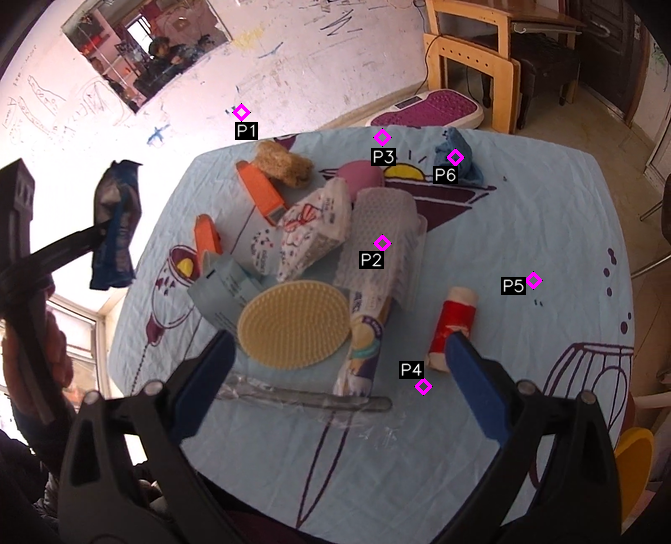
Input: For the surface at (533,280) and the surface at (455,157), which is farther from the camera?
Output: the surface at (455,157)
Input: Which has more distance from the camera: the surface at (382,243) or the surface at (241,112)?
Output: the surface at (241,112)
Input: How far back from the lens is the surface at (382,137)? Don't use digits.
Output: ten inches
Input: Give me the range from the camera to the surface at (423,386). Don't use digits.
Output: six inches
